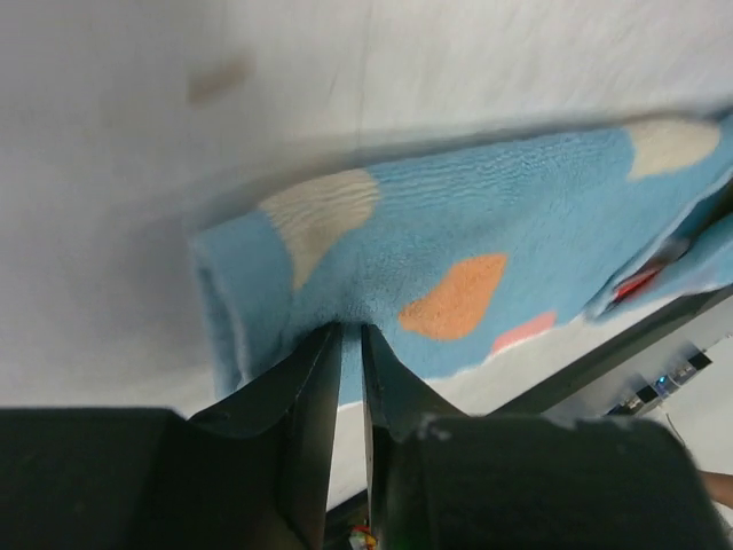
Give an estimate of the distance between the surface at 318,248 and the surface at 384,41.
0.050 m

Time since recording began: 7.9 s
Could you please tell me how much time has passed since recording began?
7.9 seconds

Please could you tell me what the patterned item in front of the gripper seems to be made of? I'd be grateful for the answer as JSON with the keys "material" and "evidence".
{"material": "soft fabric, possibly terry cloth", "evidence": "It has a fuzzy, ribbed texture and soft folds"}

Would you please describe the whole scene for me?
A dark two-jawed gripper reaches towards a blue towel with cream, orange and pink patches, which lies on a pale surface. Something red and shiny is partly visible by the towel's folds on the right. Beyond the edge of the surface, at the lower right, there is a blurry device with small lights.

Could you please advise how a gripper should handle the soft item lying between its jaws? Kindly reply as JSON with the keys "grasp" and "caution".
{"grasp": "Pinch a fold or edge of the fabric between the jaws and lift slowly", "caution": "The fabric is floppy, so it may bunch up, drape or catch on nearby things as it moves"}

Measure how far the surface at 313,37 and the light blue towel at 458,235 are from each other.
0.076 m

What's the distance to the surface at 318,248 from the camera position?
0.115 m

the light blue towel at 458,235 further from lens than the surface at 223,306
yes

